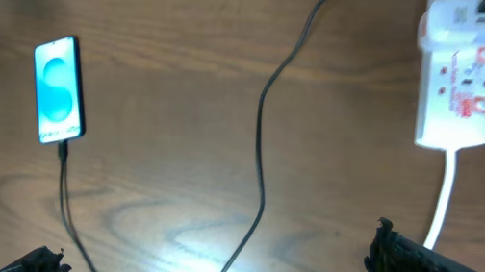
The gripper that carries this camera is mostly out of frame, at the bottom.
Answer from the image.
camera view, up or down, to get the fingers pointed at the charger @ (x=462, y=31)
Up.

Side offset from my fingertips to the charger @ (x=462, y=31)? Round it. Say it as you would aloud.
Right ten inches.

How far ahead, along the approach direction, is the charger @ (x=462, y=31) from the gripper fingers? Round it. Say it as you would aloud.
Ten inches.

